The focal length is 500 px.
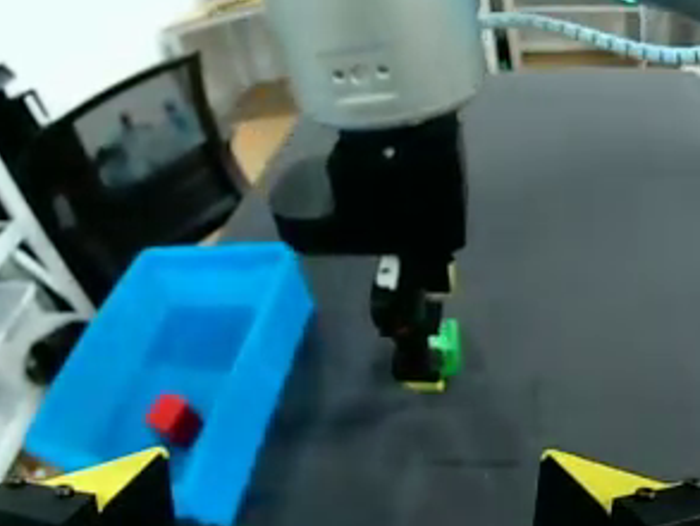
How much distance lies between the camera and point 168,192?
1.23 m

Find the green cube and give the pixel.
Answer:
(445,343)

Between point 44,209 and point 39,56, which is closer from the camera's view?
point 44,209

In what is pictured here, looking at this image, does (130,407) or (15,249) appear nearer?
(130,407)

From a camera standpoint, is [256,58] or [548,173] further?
[256,58]

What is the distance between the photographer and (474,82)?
20.9cm

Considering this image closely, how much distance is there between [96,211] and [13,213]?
14.58 inches

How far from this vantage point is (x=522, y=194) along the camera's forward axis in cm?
51.3

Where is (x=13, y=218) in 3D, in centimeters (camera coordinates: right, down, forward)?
(-102.1, -13.8, 128.1)

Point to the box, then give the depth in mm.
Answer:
(247, 383), 333 mm

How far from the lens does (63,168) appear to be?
1034 millimetres

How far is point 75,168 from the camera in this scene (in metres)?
1.05

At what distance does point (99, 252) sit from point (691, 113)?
1292 mm

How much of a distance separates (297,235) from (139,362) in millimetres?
252

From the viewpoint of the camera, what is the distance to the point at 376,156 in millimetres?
238

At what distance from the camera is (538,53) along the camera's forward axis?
8.777 feet

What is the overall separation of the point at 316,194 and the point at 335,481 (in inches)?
7.40

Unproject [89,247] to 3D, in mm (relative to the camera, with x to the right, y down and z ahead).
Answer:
(-665, -42, 1168)

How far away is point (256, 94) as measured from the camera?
10.538 feet
